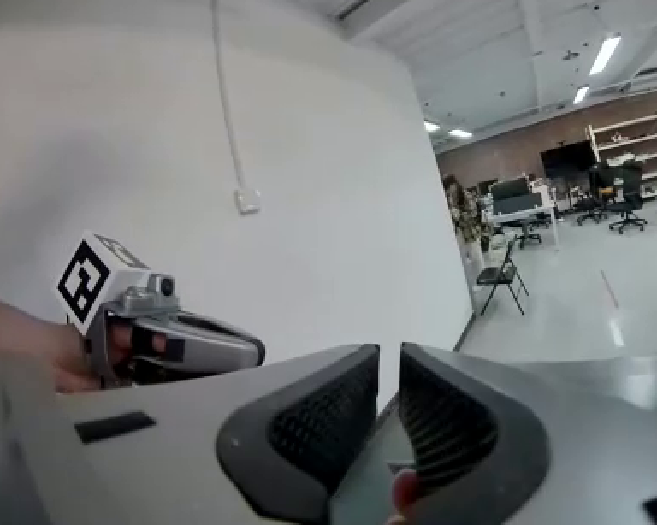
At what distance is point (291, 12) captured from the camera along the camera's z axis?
116.8 cm

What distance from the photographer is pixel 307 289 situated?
1.196 meters

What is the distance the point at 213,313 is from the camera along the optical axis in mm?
925

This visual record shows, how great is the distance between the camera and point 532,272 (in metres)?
2.873

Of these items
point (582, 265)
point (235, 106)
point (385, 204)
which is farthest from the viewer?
point (582, 265)

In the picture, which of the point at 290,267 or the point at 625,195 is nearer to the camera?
the point at 290,267

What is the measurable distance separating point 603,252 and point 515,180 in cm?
176.5

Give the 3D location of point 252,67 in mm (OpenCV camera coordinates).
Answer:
(-408, -890, 1034)

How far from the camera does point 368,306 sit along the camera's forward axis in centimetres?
145.0

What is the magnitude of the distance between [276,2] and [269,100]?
72.9 centimetres

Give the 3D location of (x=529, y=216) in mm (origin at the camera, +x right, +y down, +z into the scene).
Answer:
(3552, -740, 3661)

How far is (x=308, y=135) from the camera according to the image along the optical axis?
1251 millimetres

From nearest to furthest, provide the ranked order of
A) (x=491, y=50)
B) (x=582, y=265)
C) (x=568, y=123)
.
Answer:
(x=491, y=50) → (x=582, y=265) → (x=568, y=123)

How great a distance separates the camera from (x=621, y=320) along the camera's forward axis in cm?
131.2

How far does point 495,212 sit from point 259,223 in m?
4.006

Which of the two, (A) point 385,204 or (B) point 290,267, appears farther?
(A) point 385,204

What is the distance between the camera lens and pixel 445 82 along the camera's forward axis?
267.0cm

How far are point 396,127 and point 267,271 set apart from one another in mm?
1538

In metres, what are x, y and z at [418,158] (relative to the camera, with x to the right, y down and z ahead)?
(0.756, -0.903, 2.018)

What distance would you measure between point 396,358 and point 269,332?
2.883 ft

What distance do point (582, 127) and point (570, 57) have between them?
275.1cm

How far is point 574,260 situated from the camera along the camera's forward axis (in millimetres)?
2593
